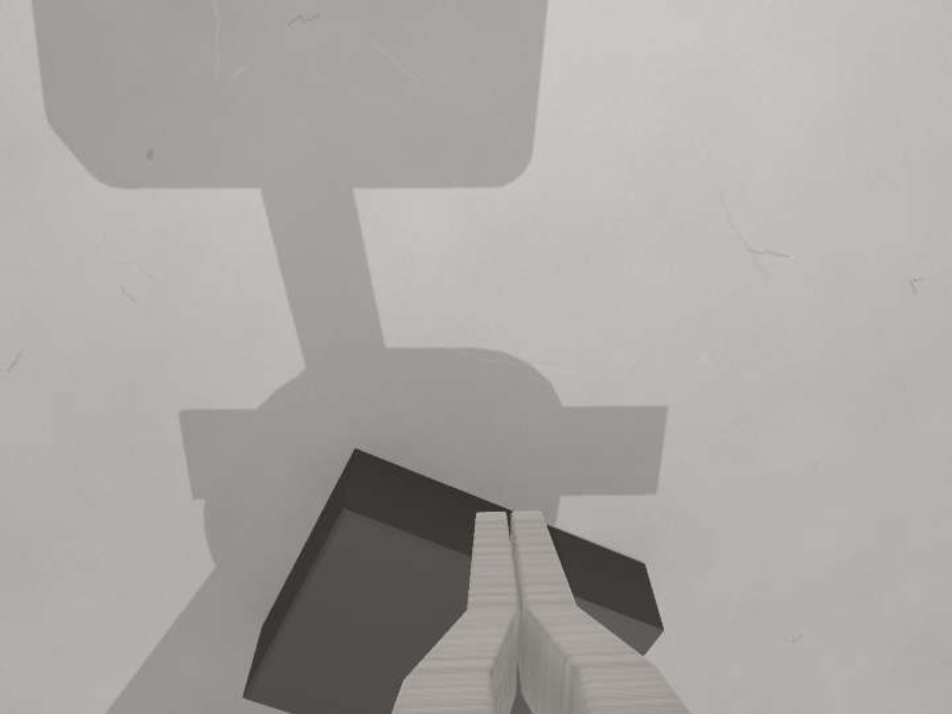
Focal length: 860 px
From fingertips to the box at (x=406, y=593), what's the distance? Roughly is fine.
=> 6 centimeters
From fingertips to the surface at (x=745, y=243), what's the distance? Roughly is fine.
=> 8 centimeters
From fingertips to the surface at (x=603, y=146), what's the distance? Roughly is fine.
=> 8 centimeters
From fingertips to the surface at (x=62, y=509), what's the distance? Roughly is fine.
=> 12 centimeters
